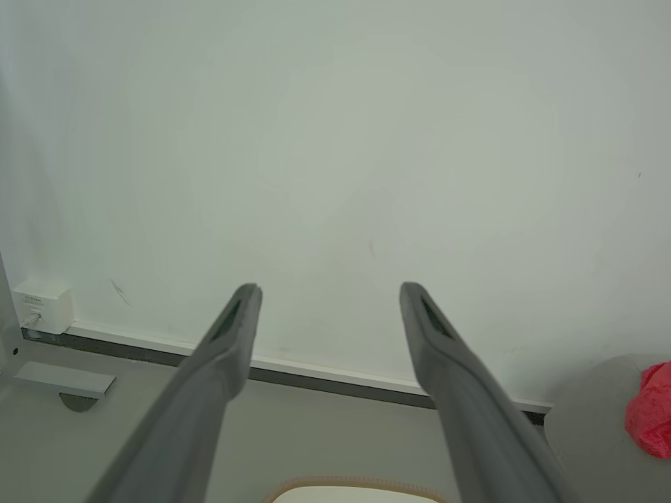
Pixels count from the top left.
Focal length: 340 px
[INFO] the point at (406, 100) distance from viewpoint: 53.1cm
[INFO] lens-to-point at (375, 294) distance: 67.3cm
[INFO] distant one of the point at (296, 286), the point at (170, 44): the point at (296, 286)
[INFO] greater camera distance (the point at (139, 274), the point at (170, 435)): the point at (139, 274)
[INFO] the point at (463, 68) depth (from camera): 51.4cm
